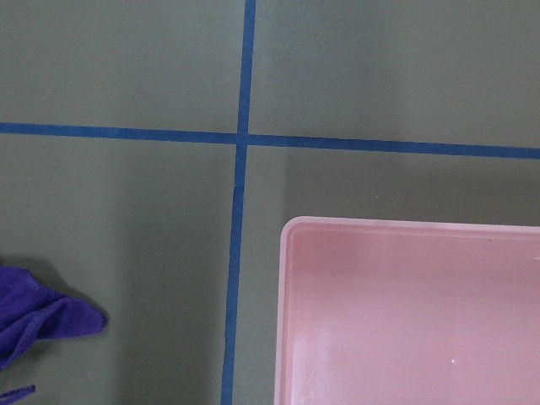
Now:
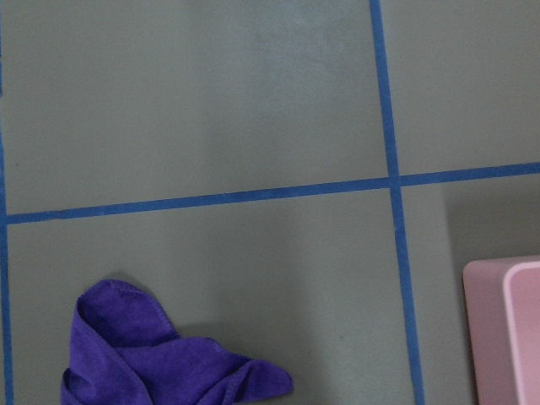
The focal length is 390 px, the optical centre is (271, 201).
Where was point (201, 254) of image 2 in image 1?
[35, 184]
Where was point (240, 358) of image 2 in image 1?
[55, 293]
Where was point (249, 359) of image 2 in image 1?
[64, 296]
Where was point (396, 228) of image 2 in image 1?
[235, 185]
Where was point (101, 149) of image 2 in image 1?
out of view
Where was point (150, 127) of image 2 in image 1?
[4, 45]
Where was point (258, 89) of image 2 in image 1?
[122, 25]
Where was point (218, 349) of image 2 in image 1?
[29, 280]
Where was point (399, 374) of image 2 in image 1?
[214, 328]
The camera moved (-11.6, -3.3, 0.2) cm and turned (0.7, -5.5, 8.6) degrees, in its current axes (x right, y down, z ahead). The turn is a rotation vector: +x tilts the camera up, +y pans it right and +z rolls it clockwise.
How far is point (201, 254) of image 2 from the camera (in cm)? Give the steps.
In image 1: (35, 184)
Lens distortion: small
Corrected for the turn = (35, 184) rotated by (-0.7, 5.5, -8.6) degrees = (84, 220)
Shift in x = 84 - 201 = -117 px
Pixels from centre = 84 - 271 = -187 px
Depth = (focal length · move right - pixels from centre · move ahead) / shift = (390 · (-11.6) - (-187) · 0.2) / (-117) = (-4524 - (-37.4)) / (-117) = -4486.6 / (-117) = 38.3 cm
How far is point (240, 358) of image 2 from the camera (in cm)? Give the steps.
In image 1: (55, 293)
Lens distortion: small
Corrected for the turn = (55, 293) rotated by (-0.7, 5.5, -8.6) degrees = (116, 321)
Shift in x = 116 - 240 = -124 px
Pixels from centre = 116 - 271 = -155 px
Depth = (focal length · move right - pixels from centre · move ahead) / shift = (390 · (-11.6) - (-155) · 0.2) / (-124) = (-4524 - (-31)) / (-124) = -4493 / (-124) = 36.2 cm
